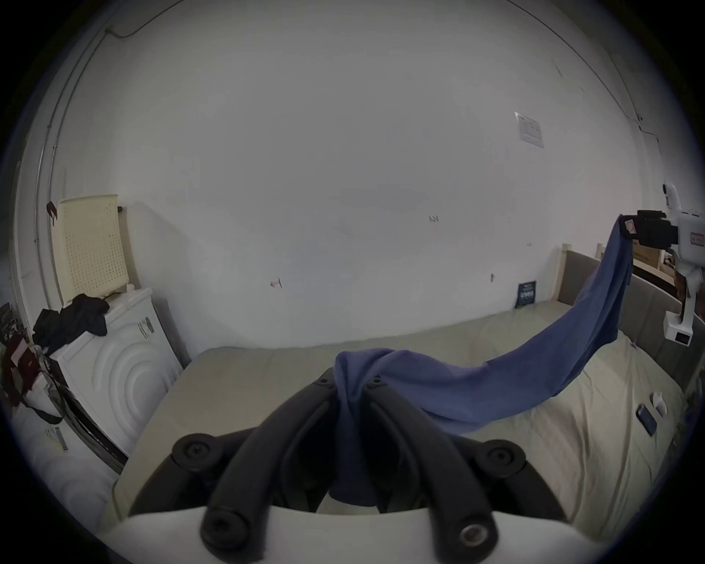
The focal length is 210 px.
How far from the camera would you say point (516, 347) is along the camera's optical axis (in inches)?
24.27

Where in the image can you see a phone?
(647,419)

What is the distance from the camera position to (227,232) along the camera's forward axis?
2.296ft

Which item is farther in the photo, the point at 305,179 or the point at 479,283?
the point at 479,283

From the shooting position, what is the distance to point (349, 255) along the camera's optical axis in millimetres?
772

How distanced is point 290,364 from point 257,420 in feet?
0.86

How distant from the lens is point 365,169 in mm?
675

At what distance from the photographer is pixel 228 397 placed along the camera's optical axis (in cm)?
52.6

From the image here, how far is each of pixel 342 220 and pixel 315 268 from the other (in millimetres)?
208

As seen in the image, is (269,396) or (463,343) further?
(463,343)

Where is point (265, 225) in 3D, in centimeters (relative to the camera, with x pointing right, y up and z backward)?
(-32.2, 21.3, -70.8)

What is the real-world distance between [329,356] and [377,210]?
0.57 m

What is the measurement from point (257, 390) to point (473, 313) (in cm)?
98.9

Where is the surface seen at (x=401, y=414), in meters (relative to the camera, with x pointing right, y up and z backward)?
(0.018, -0.050, -0.068)

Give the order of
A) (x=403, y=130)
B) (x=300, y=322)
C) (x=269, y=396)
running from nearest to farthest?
(x=269, y=396)
(x=403, y=130)
(x=300, y=322)

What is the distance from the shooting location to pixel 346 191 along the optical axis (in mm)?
696

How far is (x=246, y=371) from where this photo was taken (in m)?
0.65

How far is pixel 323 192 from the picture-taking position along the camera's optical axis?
690 millimetres
